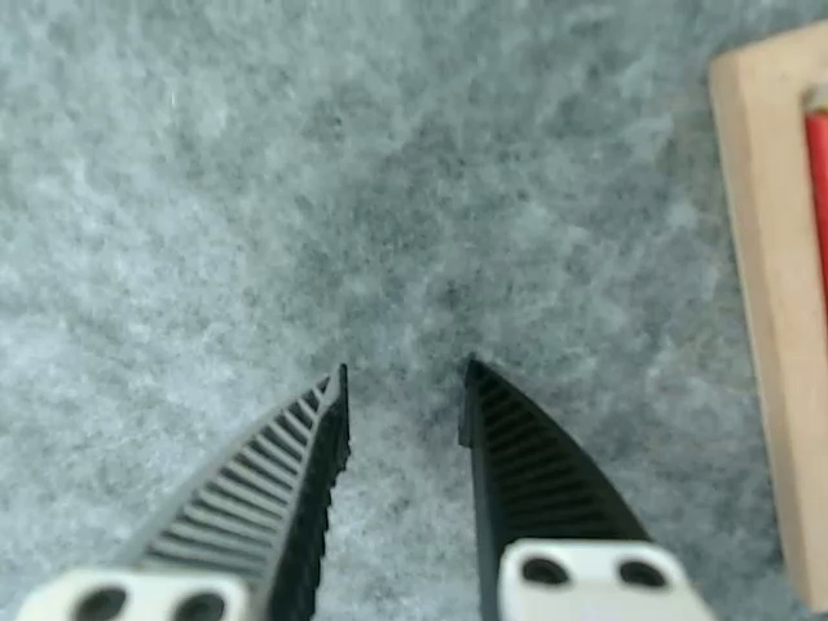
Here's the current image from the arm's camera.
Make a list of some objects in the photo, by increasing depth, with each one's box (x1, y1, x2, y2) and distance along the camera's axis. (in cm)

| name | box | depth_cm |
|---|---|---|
| wooden tray | [712, 22, 828, 611] | 9.7 |
| red marker | [806, 85, 828, 305] | 9.8 |

